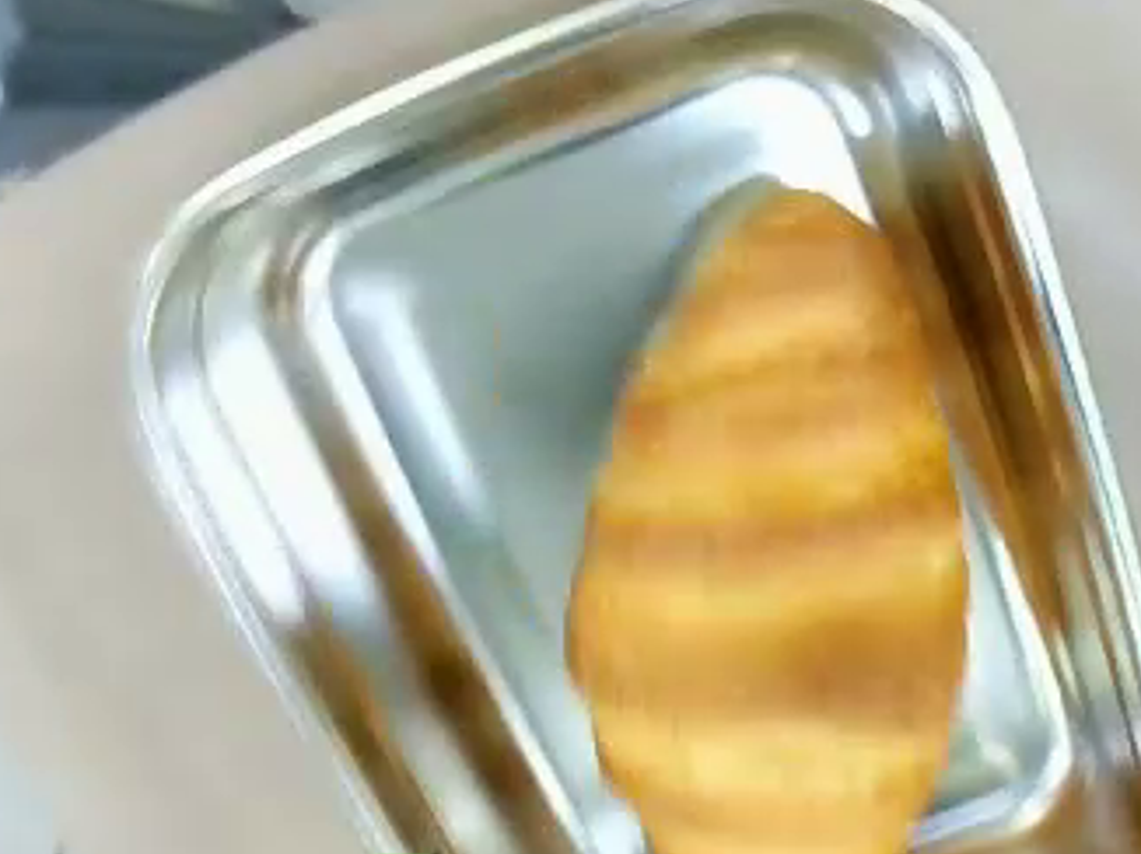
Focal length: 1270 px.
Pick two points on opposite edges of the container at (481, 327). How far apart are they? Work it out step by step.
Physical size ≈ 12.8 cm
Edge pixels: (283, 695), (1097, 424)
Size in pixels = √((1097 − 283)² + (695 − 424)²) = 858 px
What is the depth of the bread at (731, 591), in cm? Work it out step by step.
Physical size ≈ 6.4 cm
Edge pixels: (579, 561), (963, 638)
Size in pixels = √((963 − 579)² + (638 − 561)²) = 392 px
Depth = focal length × physical size ÷ size in pixels = 1270 × 6.4 ÷ 392 = 20.7 cm
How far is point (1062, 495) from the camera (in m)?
0.20
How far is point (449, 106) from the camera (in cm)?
16.7
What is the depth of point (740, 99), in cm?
20.7
